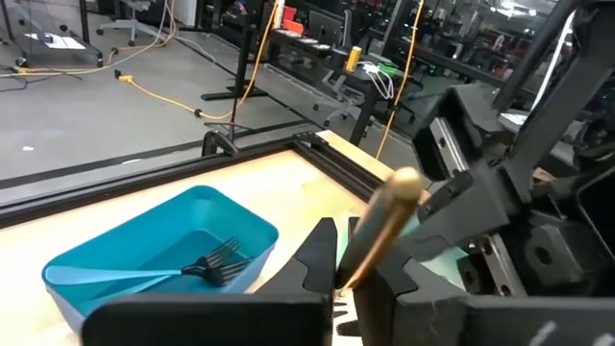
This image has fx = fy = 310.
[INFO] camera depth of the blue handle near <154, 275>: 0.3 metres.
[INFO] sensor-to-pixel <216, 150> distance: 0.6 metres.
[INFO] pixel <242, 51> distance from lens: 2.8 metres.
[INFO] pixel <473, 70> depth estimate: 2.9 metres.
